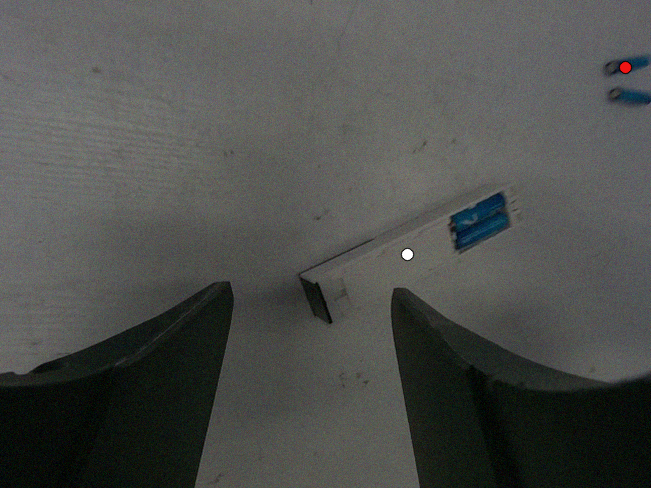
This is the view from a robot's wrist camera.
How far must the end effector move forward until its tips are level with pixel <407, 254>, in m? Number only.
0.059
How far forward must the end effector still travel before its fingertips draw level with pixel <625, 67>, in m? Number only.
0.230
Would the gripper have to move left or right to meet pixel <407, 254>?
right
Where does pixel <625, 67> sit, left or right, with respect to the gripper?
right
